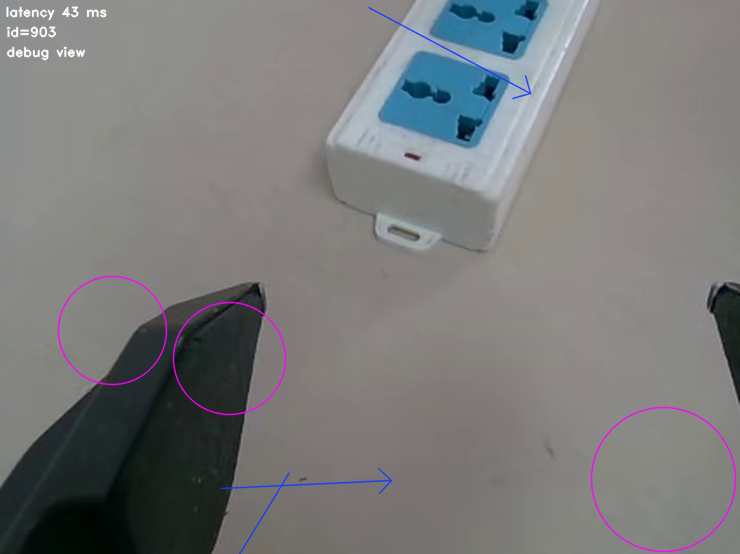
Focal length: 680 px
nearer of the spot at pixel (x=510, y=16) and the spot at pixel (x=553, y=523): The spot at pixel (x=553, y=523).
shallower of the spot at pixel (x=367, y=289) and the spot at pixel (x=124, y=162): The spot at pixel (x=367, y=289).
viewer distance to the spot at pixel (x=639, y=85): 25.0 cm.
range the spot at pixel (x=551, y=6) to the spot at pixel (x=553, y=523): 17.0 cm.
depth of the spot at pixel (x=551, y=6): 23.1 cm.
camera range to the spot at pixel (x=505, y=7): 23.2 cm.
